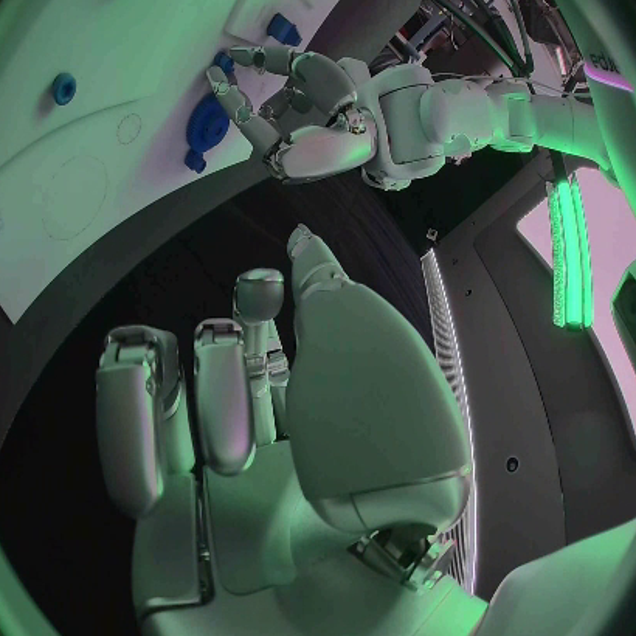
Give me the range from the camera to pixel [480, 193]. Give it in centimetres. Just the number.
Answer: 220
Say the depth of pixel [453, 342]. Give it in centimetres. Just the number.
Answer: 170
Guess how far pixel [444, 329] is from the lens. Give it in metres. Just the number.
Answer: 1.86
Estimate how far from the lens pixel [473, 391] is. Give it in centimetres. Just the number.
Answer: 130
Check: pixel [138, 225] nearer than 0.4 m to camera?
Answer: Yes
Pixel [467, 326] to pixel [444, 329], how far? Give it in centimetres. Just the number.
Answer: 25
